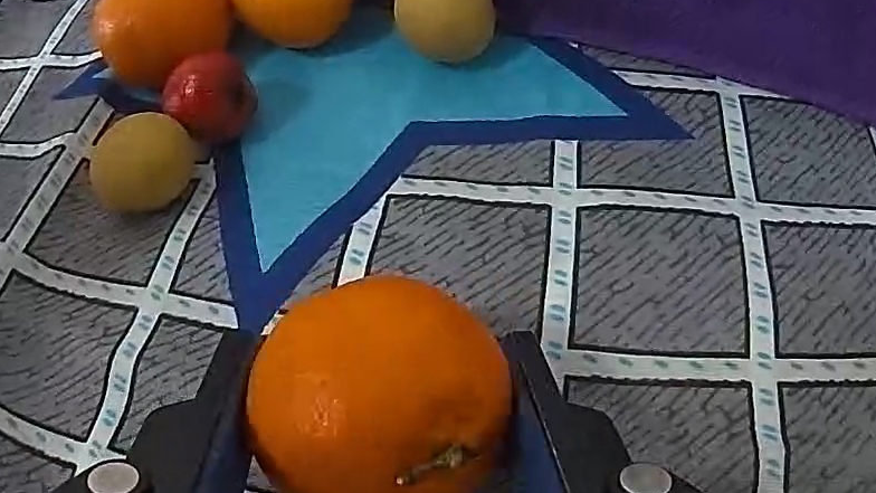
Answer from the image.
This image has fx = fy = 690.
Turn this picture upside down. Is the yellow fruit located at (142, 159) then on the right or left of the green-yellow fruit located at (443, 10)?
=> right
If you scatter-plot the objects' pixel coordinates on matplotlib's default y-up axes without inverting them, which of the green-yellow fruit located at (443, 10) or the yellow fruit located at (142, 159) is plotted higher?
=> the yellow fruit
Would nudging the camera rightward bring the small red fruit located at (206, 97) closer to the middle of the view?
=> no
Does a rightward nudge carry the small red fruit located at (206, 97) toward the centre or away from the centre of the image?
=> toward the centre
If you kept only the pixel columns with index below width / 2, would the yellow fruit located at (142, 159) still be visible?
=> yes
